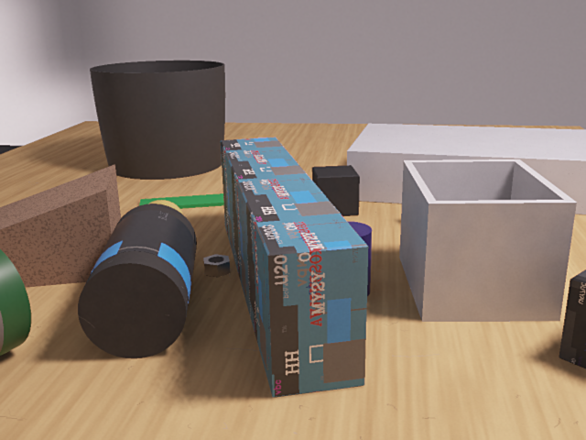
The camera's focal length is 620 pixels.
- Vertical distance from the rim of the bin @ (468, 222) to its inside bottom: 0.062 m
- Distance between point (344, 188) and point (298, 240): 0.236 m
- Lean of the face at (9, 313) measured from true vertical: 2°
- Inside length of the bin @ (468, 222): 0.081 m
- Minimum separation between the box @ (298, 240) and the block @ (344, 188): 0.033 m
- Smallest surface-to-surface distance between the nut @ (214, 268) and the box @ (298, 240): 0.005 m
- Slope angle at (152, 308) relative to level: 90°
